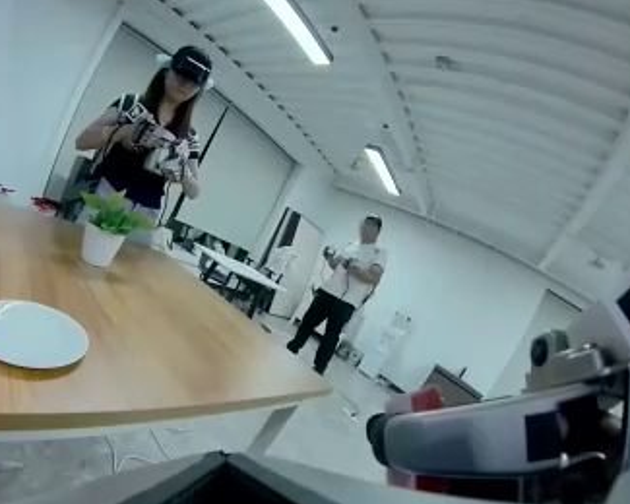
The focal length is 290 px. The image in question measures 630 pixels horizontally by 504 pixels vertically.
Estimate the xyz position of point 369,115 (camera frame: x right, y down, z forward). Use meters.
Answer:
(0.676, -1.595, 3.503)

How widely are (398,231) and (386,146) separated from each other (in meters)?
1.67

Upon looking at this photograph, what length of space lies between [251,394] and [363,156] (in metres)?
4.55

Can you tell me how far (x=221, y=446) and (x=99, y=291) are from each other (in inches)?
48.65

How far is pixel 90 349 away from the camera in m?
0.29

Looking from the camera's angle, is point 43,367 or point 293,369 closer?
point 43,367

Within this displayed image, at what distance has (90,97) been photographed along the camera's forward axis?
2339 millimetres

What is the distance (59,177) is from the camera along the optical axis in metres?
2.27

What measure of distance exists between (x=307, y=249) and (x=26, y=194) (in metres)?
4.16

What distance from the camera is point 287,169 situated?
5011 millimetres

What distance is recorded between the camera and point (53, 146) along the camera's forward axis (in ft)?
7.00

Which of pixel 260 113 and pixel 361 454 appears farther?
pixel 260 113

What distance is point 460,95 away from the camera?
253.7 cm

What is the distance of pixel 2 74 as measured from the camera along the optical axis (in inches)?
61.36

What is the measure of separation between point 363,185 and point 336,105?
211.3 cm

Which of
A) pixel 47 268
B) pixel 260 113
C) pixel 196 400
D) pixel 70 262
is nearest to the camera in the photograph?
pixel 196 400

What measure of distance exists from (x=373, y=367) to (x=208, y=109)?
14.421ft

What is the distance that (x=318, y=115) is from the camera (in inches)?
158.46

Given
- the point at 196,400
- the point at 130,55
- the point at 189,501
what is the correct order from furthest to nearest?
the point at 130,55 > the point at 196,400 > the point at 189,501

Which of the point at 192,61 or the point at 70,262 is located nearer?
the point at 70,262

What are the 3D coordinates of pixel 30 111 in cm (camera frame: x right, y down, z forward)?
(-251.2, -152.3, 186.6)

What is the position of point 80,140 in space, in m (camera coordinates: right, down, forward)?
(-0.892, -0.502, 0.920)

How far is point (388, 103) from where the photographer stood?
283.7 centimetres
